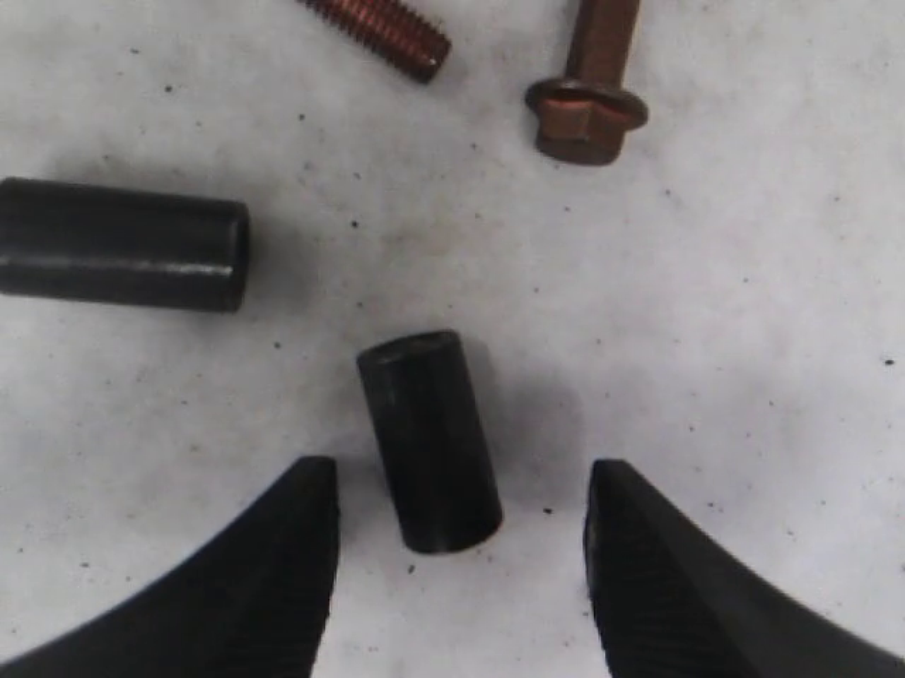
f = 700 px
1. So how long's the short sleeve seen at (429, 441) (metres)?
0.036 m
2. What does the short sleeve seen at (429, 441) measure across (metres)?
0.017 m
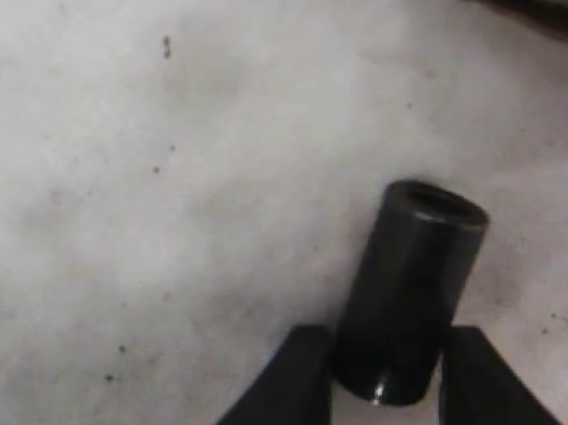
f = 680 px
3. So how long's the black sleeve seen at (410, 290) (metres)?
0.037 m
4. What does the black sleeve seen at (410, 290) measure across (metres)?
0.017 m
